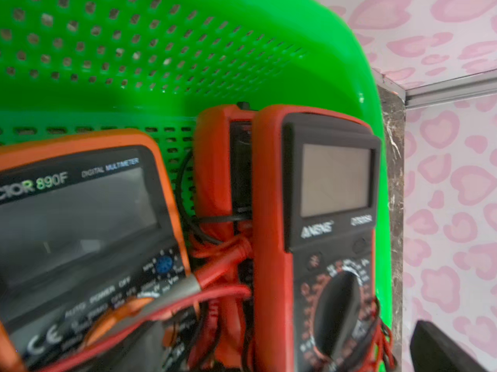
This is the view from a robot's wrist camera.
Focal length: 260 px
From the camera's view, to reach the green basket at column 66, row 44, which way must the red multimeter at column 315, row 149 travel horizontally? Left.
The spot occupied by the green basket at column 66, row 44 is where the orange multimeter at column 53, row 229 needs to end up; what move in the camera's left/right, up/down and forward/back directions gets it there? Right: 3 mm, up: 63 mm and forward: 2 mm.
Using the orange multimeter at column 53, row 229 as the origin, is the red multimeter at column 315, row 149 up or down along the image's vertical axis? Up.
